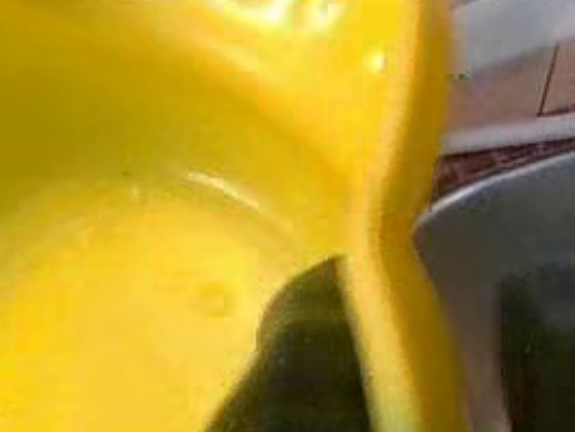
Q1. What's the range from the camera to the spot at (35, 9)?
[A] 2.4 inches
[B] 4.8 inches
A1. B

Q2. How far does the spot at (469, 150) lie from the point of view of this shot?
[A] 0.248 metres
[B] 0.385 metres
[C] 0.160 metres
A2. B

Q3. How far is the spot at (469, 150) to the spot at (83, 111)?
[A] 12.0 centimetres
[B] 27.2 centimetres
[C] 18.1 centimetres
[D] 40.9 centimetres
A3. B

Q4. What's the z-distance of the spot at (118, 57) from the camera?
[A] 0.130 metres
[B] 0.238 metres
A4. A

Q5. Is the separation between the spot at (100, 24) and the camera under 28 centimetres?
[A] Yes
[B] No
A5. A

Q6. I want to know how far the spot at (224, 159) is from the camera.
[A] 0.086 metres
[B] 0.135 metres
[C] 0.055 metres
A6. B

